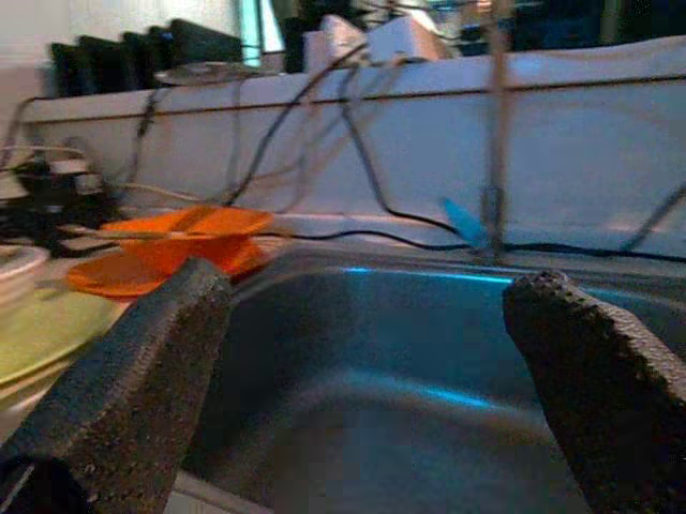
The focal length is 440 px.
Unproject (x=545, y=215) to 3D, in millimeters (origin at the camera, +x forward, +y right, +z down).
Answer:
(515, 243, -44)

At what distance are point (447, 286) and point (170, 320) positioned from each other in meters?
0.442

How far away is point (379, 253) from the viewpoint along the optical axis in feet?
1.838

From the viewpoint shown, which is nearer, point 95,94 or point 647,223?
point 647,223

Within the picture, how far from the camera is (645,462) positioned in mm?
62

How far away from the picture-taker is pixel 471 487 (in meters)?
0.416

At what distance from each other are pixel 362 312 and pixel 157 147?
46.5 centimetres

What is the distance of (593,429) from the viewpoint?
0.239ft

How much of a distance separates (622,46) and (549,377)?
0.456 m

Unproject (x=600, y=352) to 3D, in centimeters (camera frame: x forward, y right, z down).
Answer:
(7.0, 4.2, 1.7)

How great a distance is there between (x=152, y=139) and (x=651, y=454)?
0.790 meters

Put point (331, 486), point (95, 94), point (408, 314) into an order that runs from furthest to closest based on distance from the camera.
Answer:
point (95, 94), point (408, 314), point (331, 486)

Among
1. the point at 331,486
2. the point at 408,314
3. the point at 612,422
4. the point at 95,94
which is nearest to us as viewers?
the point at 612,422

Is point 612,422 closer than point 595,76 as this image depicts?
Yes

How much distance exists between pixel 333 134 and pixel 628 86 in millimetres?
336

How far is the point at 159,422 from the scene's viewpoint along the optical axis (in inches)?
2.59

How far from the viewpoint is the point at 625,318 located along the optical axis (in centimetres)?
7.1

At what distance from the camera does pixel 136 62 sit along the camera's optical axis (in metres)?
0.768

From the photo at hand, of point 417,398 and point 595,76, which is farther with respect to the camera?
point 417,398

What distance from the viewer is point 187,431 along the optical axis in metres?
0.076

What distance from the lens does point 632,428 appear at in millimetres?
64

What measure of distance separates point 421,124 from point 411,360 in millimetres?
288

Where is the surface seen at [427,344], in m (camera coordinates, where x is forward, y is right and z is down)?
(0.510, 0.100, 0.109)
